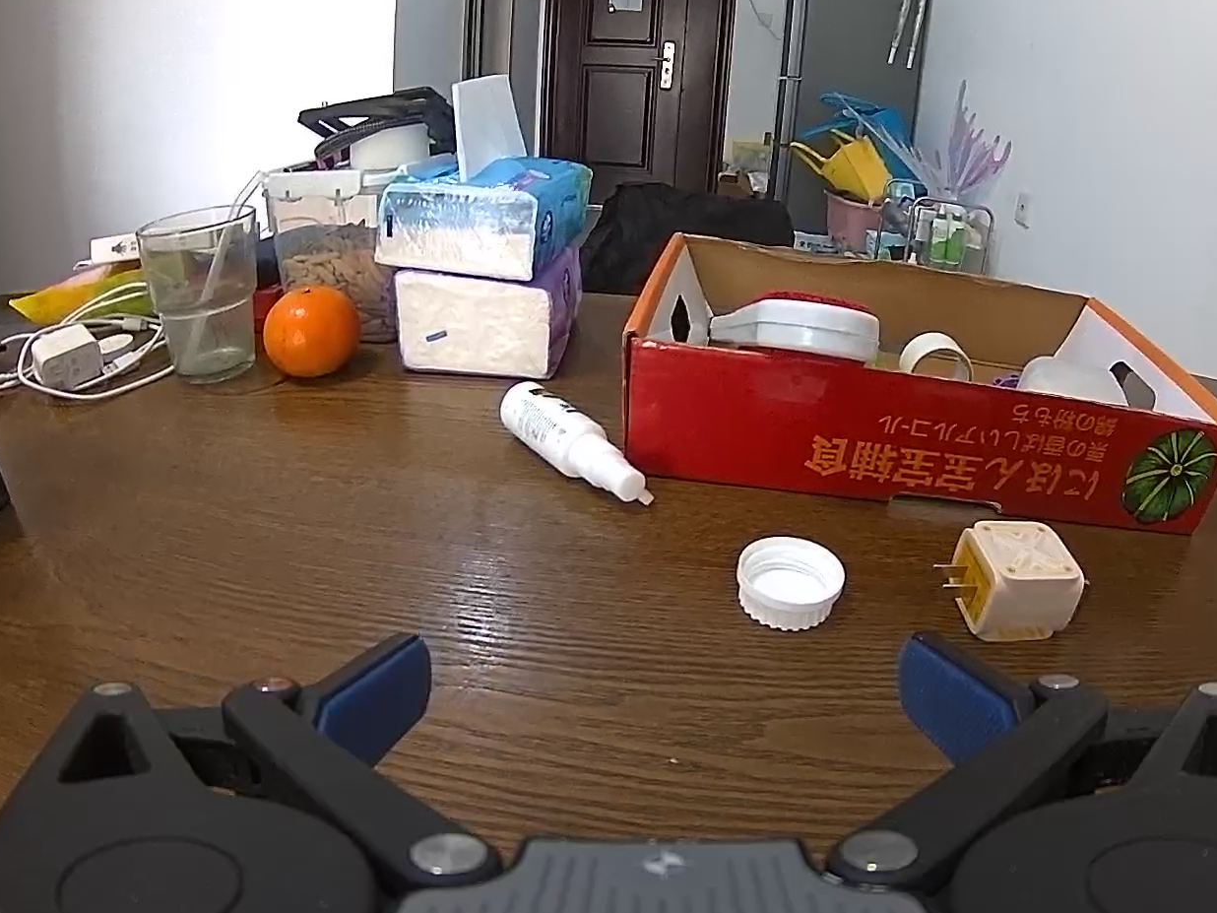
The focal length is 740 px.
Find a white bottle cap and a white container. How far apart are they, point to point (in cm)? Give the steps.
White bottle cap: pixel (788, 581), depth ~ 28.1 cm
White container: pixel (536, 417), depth ~ 36.1 cm
Gap across the image ~ 13.1 cm
Depth gap = 36.1 - 28.1 = 8.0 cm
Total distance = sqrt(gap across the image**2 + depth gap**2) = sqrt(13.1**2 + 8.0**2) = 15.3 cm
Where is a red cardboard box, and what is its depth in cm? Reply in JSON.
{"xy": [733, 417], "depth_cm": 34.2}
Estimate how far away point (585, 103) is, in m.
4.349
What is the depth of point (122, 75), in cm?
223.2
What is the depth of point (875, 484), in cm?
35.2
